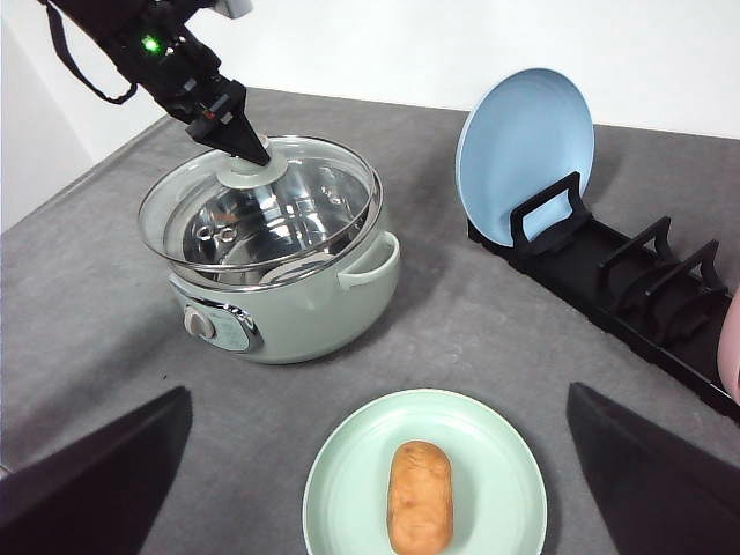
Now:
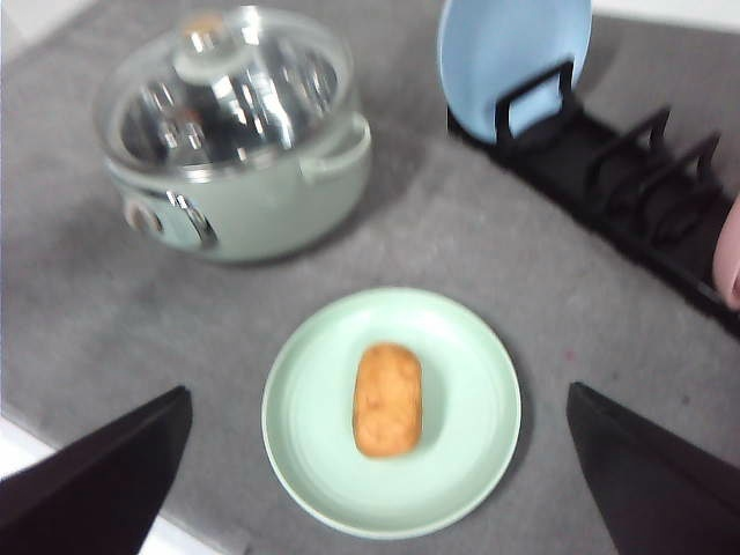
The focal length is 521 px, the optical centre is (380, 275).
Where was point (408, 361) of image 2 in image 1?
[438, 460]
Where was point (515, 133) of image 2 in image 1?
[530, 238]
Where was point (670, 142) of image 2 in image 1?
[676, 246]
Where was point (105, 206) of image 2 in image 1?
[164, 312]
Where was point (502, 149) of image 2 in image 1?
[519, 253]
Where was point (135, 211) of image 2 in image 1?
[193, 318]
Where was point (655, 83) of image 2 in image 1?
[658, 190]
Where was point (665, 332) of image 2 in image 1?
[683, 431]
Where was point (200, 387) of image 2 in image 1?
[245, 485]
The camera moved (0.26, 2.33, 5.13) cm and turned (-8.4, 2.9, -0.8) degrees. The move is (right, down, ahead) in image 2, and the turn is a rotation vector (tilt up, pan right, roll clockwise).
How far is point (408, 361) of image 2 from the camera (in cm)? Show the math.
Match in image 1: (438, 460)
Lens distortion: small
With the camera's turn undone = (438, 460) rotated by (8.4, -2.9, 0.8) degrees = (408, 378)
Shift in y = 378 - 361 = 17 px
Pixels from centre = 378 - 275 = 103 px
Depth = (focal length · move down - pixels from centre · move ahead) / shift = (521 · 2.33 - 103 · 5.13) / 17 = (1213.93 - 528.39) / 17 = 685.54 / 17 = 40.3 cm
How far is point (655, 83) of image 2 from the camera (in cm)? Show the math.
Match in image 1: (658, 190)
Lens distortion: small
With the camera's turn undone = (658, 190) rotated by (8.4, -2.9, 0.8) degrees = (636, 116)
Shift in y = 116 - 83 = 33 px
Pixels from centre = 116 - 275 = -159 px
Depth = (focal length · move down - pixels from centre · move ahead) / shift = (521 · 2.33 - (-159) · 5.13) / 33 = (1213.93 - (-815.67)) / 33 = 2029.6 / 33 = 61.5 cm
